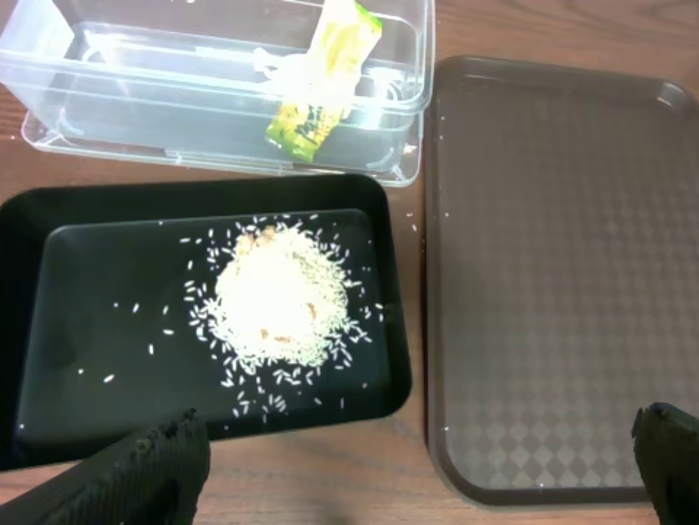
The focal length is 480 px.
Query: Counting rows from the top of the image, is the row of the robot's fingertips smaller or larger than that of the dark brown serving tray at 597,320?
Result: The row number is larger for the robot's fingertips.
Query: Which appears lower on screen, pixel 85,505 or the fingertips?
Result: In the 2D image, pixel 85,505 appears lower than the fingertips.
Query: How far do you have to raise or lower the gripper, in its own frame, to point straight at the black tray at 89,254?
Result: The TCP, moving up or down in the gripper's frame to center on the black tray at 89,254, needs to go 7.8 cm down.
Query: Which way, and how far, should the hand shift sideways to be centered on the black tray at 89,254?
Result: Seen from the wrist camera, the black tray at 89,254 is offset from the fingertips by 25.0 cm left.
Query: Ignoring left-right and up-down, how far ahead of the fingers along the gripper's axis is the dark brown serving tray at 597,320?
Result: Counting only the direction the gripper points, the dark brown serving tray at 597,320 is ahead of the jaw tips by 26.6 cm.
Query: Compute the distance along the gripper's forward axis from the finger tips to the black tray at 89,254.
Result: Moving straight along its axis, the tool tip reaches the level of the black tray at 89,254 after 25.1 cm.
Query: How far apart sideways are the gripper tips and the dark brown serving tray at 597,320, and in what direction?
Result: Lining my fingers up with the dark brown serving tray at 597,320 takes a sideways move of 15.1 cm right.
